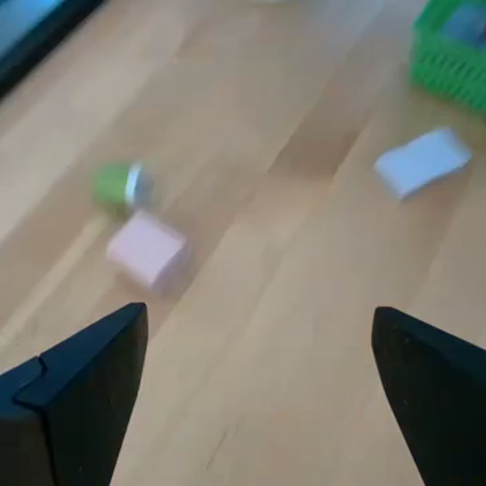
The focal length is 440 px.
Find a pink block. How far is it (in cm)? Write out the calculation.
Pixel: (146, 245)
Edge pixels: (121, 227), (176, 272)
Span in the image = sqrt((176 - 121)**2 + (272 - 227)**2) = 71 px
Actual span ~ 5.0 cm
Distance from the camera = focal length * actual span / span in the image = 440 * 5.0 / 71 = 31.0 cm
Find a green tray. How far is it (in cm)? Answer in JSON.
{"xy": [473, 78], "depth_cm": 34.1}
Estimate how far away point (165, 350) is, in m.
0.29
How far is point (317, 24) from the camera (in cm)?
41.8
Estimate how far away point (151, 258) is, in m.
0.29
